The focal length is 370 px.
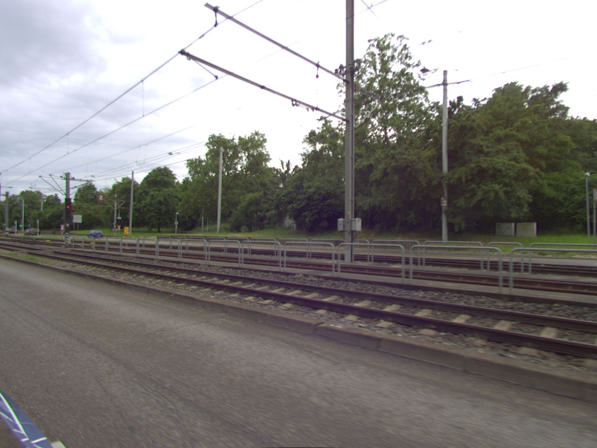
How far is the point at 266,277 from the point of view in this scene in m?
10.5

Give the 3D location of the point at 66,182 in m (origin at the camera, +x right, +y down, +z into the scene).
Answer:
(-26.37, -4.61, 42.67)

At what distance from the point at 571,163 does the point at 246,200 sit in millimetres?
32807

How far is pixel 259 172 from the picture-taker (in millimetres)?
61141

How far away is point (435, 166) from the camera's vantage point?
24.7 m

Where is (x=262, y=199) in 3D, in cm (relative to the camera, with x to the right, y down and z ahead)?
(-457, -299, 4679)

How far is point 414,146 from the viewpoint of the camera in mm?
26586

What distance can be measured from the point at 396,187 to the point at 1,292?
21889 millimetres

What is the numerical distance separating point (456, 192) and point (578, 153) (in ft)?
59.9

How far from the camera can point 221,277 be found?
37.4 feet

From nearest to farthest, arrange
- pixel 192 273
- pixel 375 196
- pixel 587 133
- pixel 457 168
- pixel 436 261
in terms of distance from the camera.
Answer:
1. pixel 192 273
2. pixel 436 261
3. pixel 457 168
4. pixel 375 196
5. pixel 587 133

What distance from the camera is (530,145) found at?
35.7 meters

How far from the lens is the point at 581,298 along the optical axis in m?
6.41

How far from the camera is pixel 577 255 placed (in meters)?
18.1

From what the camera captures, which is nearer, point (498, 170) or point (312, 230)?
point (498, 170)

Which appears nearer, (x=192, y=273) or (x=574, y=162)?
(x=192, y=273)

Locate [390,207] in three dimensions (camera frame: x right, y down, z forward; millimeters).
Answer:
(7475, -1331, 30182)

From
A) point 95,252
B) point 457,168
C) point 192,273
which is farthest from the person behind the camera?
point 457,168

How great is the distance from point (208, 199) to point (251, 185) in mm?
6822

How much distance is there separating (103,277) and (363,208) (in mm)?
22118

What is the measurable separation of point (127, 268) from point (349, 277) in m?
8.28

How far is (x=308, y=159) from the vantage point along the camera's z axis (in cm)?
4449
